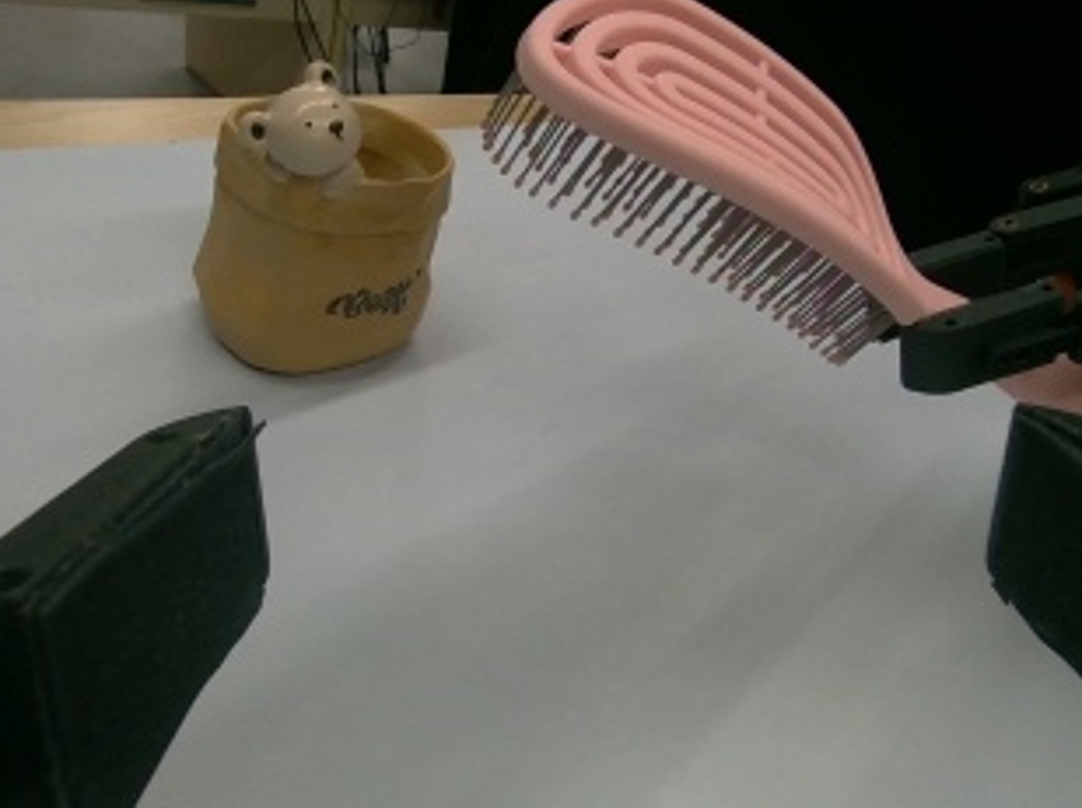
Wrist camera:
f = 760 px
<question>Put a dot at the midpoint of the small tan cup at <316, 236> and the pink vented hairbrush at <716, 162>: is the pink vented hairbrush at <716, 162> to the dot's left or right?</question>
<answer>right</answer>
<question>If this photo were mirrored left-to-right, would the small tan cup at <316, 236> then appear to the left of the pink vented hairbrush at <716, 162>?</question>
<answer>no</answer>
